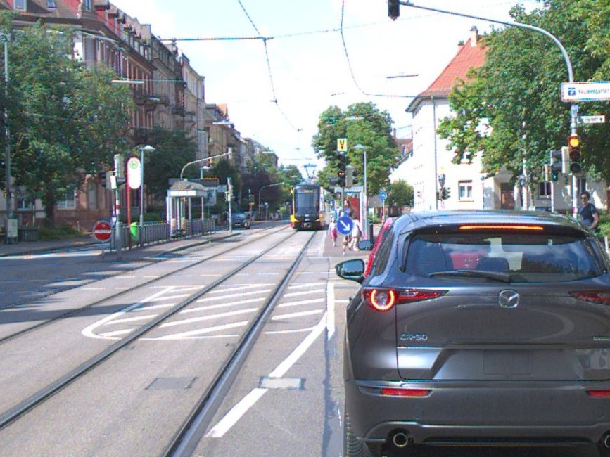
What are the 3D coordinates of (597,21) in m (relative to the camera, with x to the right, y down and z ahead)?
(9.25, -6.26, 35.17)

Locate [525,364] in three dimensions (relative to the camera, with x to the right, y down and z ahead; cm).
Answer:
(119, 70, 604)

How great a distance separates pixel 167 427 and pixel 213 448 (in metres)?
0.90

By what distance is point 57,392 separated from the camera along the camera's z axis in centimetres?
1029

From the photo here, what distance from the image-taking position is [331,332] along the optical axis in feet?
48.1

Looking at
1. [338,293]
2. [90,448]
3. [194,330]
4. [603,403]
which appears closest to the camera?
[603,403]

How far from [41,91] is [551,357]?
59744mm

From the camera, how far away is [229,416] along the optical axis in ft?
28.6

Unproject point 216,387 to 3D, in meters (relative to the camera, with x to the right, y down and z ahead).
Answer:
(-0.76, 1.33, 10.11)

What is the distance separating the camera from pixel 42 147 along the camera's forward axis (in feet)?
207

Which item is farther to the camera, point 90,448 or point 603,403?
point 90,448

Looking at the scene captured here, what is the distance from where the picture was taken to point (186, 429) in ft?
26.8

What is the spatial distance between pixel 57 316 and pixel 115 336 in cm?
391

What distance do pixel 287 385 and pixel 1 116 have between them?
49899 mm

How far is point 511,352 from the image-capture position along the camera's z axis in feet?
19.8

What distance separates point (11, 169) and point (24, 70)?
7416 mm

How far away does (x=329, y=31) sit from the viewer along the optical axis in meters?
29.3

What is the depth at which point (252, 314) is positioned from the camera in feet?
55.8

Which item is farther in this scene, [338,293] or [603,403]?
[338,293]

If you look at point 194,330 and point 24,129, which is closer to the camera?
point 194,330

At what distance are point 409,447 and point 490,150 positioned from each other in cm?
6927

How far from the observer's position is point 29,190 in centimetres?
7304

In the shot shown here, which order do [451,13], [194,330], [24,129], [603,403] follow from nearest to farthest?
[603,403], [194,330], [451,13], [24,129]
